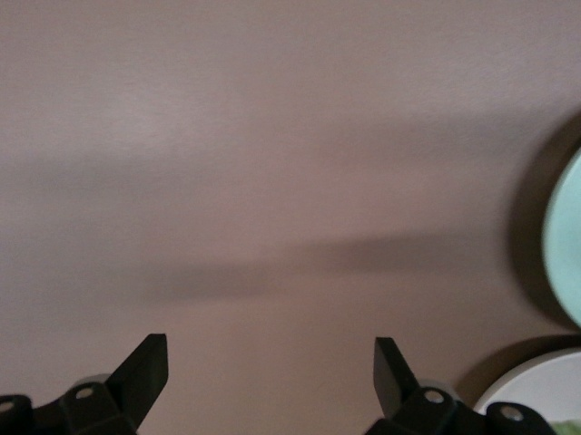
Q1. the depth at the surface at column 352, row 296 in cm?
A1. 28.4 cm

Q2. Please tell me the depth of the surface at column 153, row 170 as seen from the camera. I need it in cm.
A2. 26.5 cm

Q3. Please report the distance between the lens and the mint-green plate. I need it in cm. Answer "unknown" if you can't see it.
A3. 25.0 cm

